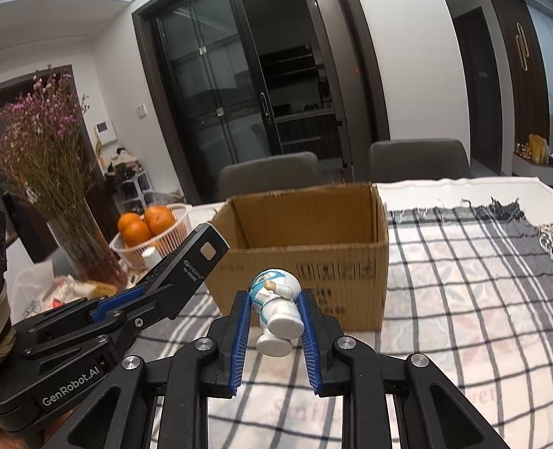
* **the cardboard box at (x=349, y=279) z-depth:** 9.5 in
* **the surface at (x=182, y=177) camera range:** 72.0 in
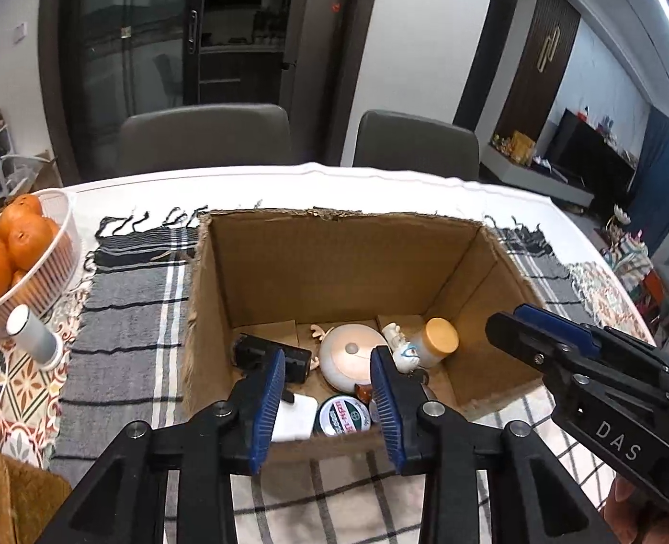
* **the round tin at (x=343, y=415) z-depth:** 9.0 in
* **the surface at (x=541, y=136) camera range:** 90.5 in
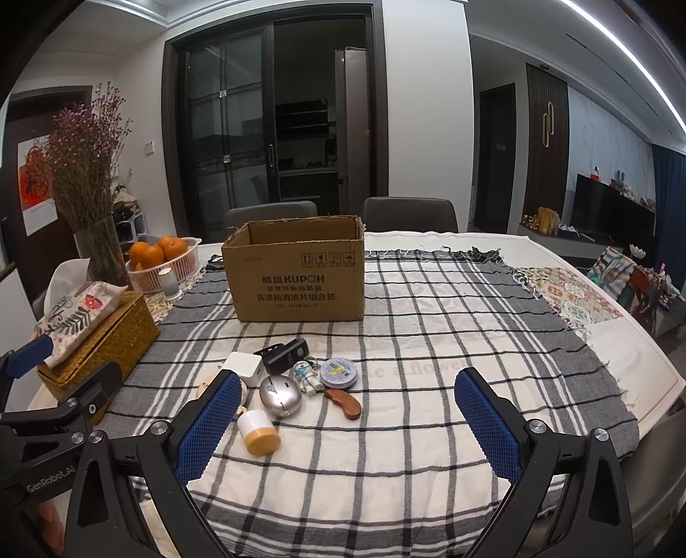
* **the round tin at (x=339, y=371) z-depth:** 13.3 in
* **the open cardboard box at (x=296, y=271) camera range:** 15.8 in
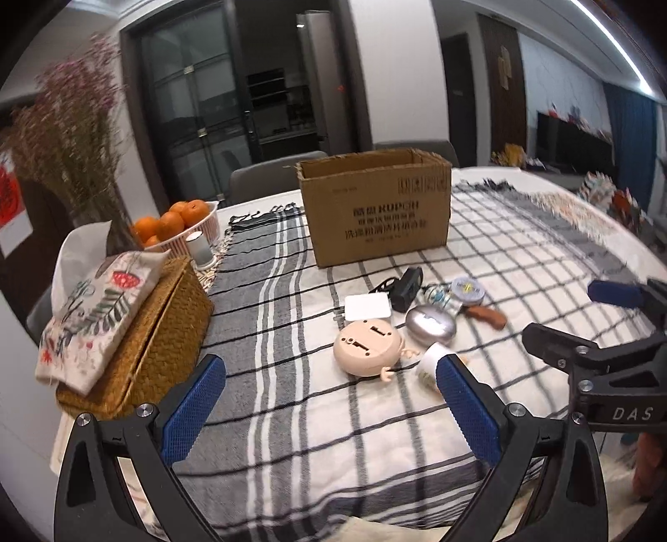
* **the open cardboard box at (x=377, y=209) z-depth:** 14.1 in
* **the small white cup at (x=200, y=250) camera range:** 18.3 in
